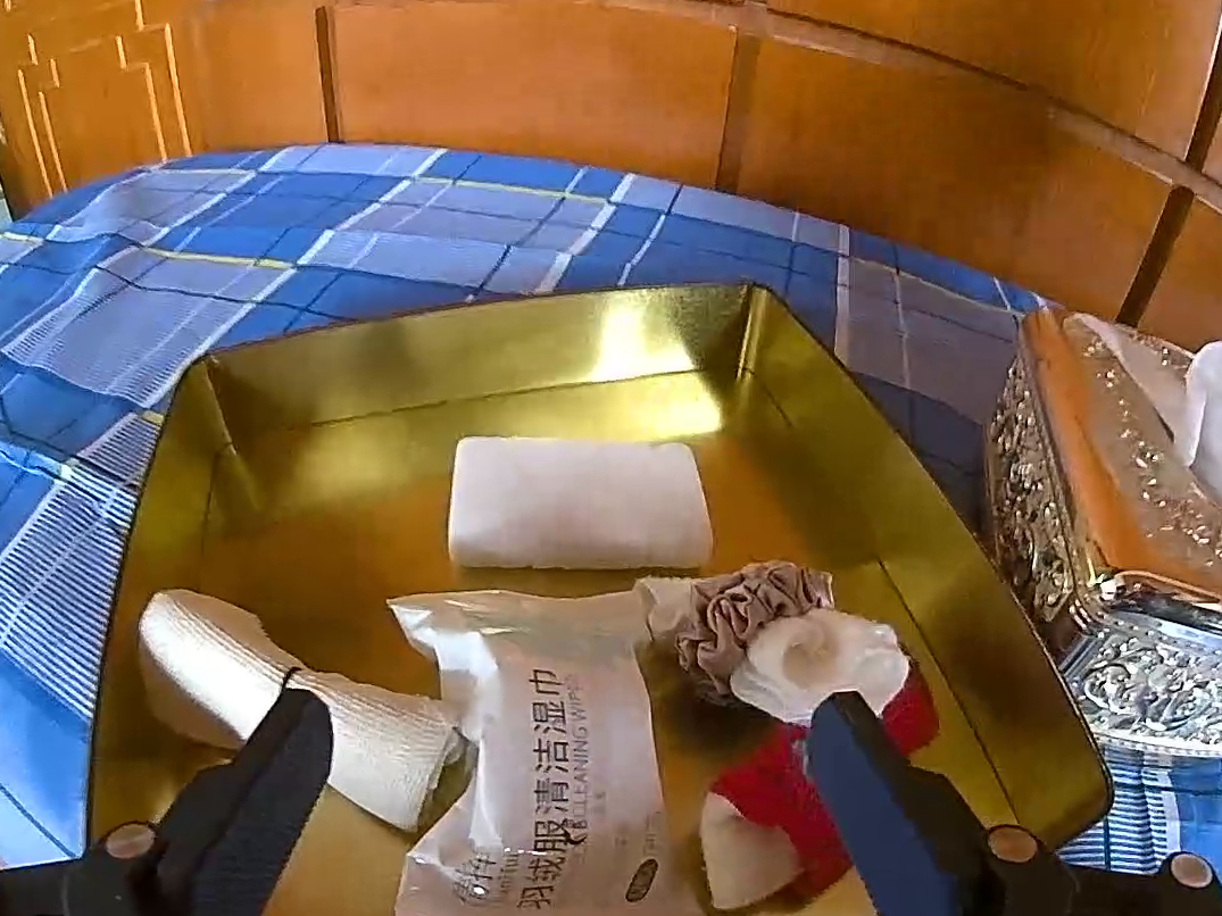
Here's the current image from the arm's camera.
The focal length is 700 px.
1. Which way along the image's horizontal axis does the ornate silver tissue box at [1144, 552] need to go to meet the cream sock? Select left or right.
A: right
B: left
B
2. Should the white wipes packet go down or up in the frame in order to reach the taupe scrunchie?
A: down
B: up
B
3. Going by the photo, to move the taupe scrunchie to where the white wipes packet is, would you go right or left?
A: left
B: right
A
4. The cream sock doesn't move. Which way, right or left, does the folded white towel at [581, 504] need to travel in the image to reach it?
A: left
B: right
A
5. The ornate silver tissue box at [1144, 552] stays put while the folded white towel at [581, 504] is moved to it. Is that move closer to the camera or farther from the camera?
A: farther
B: closer
B
